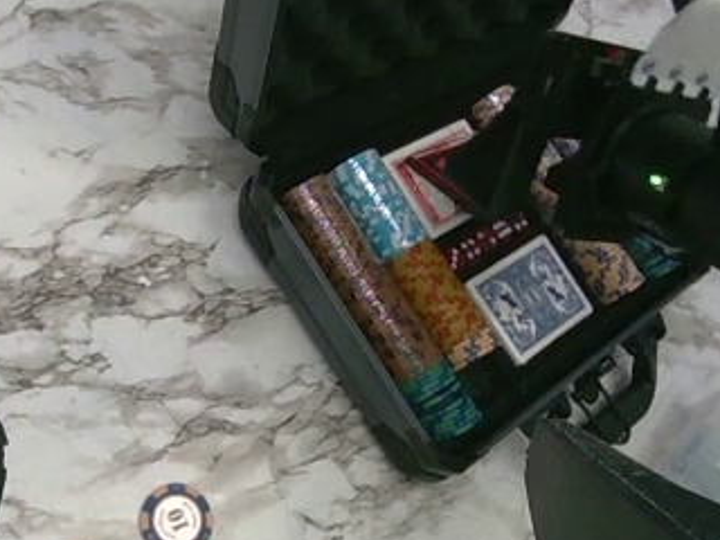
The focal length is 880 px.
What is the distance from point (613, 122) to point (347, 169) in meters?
0.174

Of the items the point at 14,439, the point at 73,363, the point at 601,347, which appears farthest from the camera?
the point at 601,347

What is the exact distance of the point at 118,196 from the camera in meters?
0.524

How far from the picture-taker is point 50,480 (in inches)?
17.26

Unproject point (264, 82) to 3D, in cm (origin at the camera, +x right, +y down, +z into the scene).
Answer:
(-5.1, -9.9, 47.3)

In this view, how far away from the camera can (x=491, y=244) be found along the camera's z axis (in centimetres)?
61.9

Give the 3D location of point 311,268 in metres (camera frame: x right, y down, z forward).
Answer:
(-0.028, 0.000, 0.508)

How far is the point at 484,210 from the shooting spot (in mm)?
489

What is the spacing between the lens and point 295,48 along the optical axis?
0.500m

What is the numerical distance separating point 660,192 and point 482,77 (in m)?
0.249

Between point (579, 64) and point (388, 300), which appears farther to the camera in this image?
point (388, 300)

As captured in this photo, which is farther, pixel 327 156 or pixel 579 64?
pixel 327 156

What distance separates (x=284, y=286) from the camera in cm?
54.4

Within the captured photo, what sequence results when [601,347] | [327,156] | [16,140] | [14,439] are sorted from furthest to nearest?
[601,347] → [327,156] → [16,140] → [14,439]

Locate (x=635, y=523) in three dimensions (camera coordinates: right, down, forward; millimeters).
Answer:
(32, 30, 104)

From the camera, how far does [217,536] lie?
469 millimetres

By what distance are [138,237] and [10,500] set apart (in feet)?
0.560

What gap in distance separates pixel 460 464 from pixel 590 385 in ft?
0.486

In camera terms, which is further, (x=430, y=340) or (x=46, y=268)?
(x=430, y=340)

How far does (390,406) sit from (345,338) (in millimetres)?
47

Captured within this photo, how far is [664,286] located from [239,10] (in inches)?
14.67

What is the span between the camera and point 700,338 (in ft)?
2.381

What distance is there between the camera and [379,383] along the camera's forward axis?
50.8 centimetres
